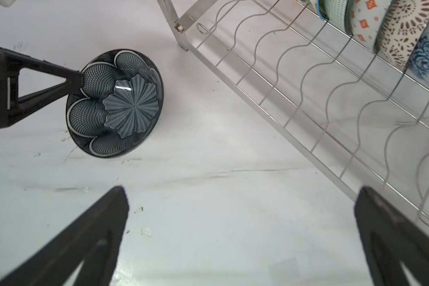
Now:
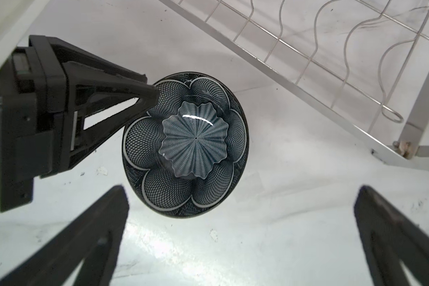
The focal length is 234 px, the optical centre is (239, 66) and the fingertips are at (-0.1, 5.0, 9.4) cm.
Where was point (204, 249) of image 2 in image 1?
out of view
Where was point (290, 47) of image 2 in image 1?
[335, 141]
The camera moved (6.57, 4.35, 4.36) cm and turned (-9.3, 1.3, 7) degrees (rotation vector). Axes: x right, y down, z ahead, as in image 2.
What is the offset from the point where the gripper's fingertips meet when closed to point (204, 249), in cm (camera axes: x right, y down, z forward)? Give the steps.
In image 1: out of view, so can't triangulate
Depth by eye ≈ 23.5 cm
Right of the camera ≈ -3.4 cm
Down from the camera ≈ 17.3 cm
Offset = (right, down, depth) − fingertips = (-3.4, 17.3, 23.5) − (-0.1, 5.0, 9.4) = (-3.3, 12.3, 14.1) cm
Would the fingertips close on that exact spot? no
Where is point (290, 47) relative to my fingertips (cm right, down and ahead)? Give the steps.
In image 1: (335, 141)
Lens distortion: small
Without the rotation = (335, 141) rotated by (9.3, -1.3, -7) degrees = (332, 89)
Disparity in x = 332 − 290 = 42 px
Pixels from centre = 332 − 239 = 93 px
Depth = (focal length × move right − pixels from centre × move ahead) / disparity = (234 × 6.57 − 93 × 4.36) / 42 = (1537.38 − 405.48) / 42 = 1131.9 / 42 = 27.0 cm
Right of the camera ≈ 6.0 cm
Down from the camera ≈ -2.0 cm
Offset = (right, down, depth) − fingertips = (6.0, -2.0, 27.0) − (-0.1, 5.0, 9.4) = (6.1, -7.0, 17.6) cm
Would the fingertips close on that exact spot? no
